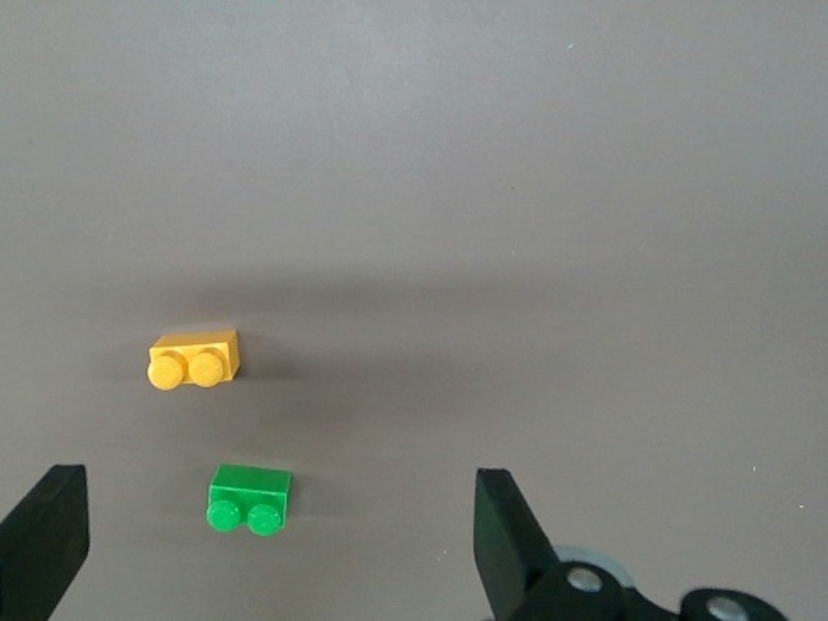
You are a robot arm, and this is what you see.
Is the green brick at (250,501) too wide to go between the gripper's fingers at their full opening of 10 cm?
no
If the green brick at (250,501) is your reference, is the yellow block at (194,360) up or down in this image?
up
Tell me which way the yellow block at (194,360) should move sideways to be centred in the frame.
right
